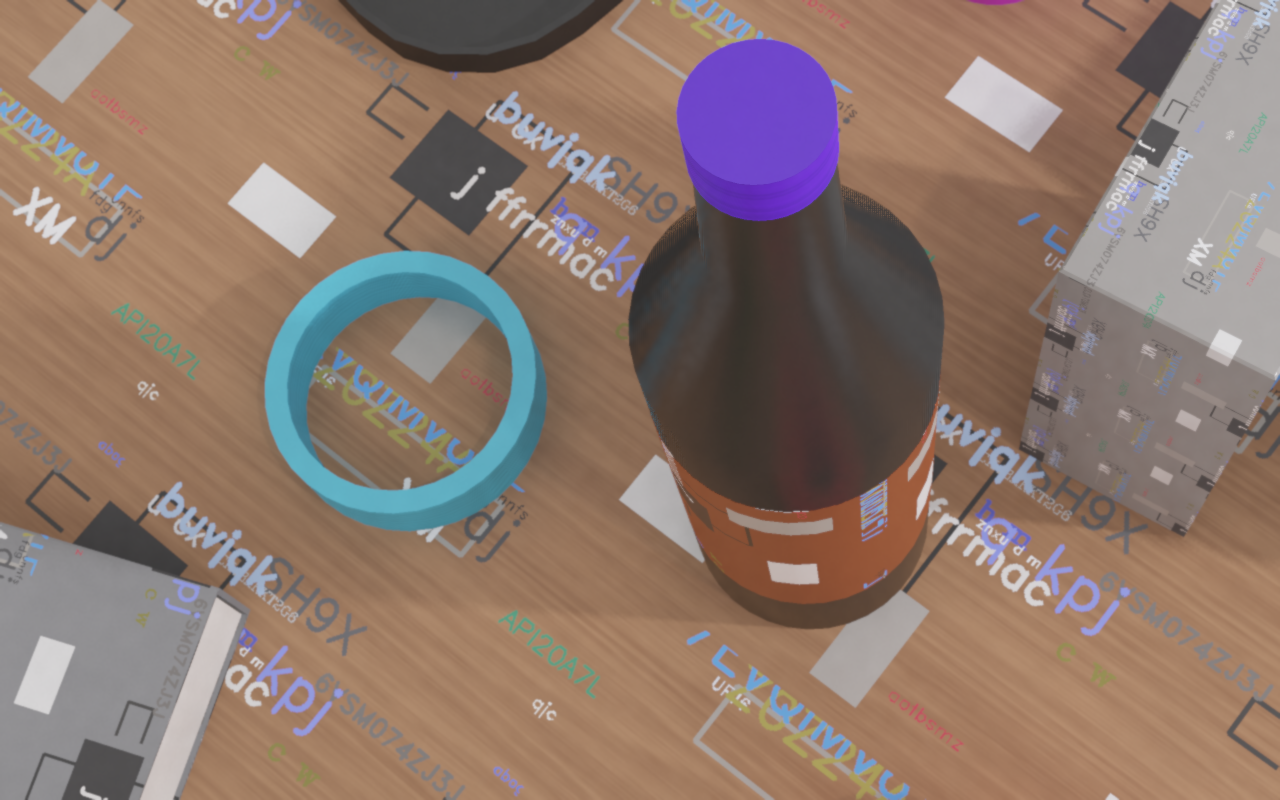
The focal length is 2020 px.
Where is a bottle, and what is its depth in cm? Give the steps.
Pixel: (789, 350)
Opposite edges: (628, 321), (942, 347)
Span in the image = √((942 - 628)² + (347 - 321)²) = 315 px
Actual span ≈ 7.5 cm
Depth = focal length · actual span / span in the image = 2020 · 7.5 / 315 = 48.1 cm
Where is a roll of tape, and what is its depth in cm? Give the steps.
Pixel: (347, 306)
Opposite edges: (310, 291), (506, 488)
Span in the image = √((506 - 310)² + (488 - 291)²) = 278 px
Actual span ≈ 9.4 cm
Depth = focal length · actual span / span in the image = 2020 · 9.4 / 278 = 68.3 cm
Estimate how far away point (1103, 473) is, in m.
0.633
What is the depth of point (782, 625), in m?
0.652
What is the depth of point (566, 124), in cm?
71.5
